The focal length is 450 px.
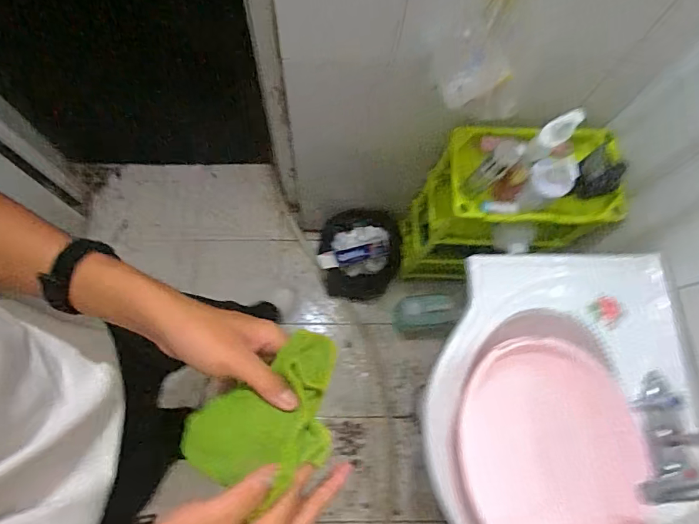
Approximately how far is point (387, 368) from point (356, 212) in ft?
1.709

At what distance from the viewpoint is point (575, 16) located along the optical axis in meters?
0.752

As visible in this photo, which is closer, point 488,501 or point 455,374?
point 488,501

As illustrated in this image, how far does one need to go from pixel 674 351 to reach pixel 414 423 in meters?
0.802

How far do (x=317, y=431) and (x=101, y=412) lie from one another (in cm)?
24.1

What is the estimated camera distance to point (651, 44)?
0.786 metres

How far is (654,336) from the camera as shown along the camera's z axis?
809 millimetres

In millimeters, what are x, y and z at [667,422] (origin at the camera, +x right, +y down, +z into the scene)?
(506, 257, 759)

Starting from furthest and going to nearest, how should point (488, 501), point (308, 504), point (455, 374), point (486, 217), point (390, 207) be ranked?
point (390, 207) → point (486, 217) → point (455, 374) → point (488, 501) → point (308, 504)

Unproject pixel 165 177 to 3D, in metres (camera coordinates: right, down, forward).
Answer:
(-0.687, -0.313, 1.611)

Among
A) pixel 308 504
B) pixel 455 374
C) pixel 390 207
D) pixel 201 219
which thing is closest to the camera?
pixel 308 504

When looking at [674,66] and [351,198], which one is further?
[351,198]

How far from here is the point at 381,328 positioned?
1502mm

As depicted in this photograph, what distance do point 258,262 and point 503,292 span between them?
95.9 centimetres

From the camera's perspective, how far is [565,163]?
84.1cm

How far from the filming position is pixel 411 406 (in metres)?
1.452

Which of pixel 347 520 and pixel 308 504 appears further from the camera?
pixel 347 520

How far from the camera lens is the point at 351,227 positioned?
4.809 ft

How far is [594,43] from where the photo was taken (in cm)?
79.8

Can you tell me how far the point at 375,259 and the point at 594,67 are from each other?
2.472ft

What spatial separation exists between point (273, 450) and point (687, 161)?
851 millimetres

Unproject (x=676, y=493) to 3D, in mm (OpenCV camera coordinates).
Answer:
(380, 271, 556)

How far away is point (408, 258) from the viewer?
1386mm
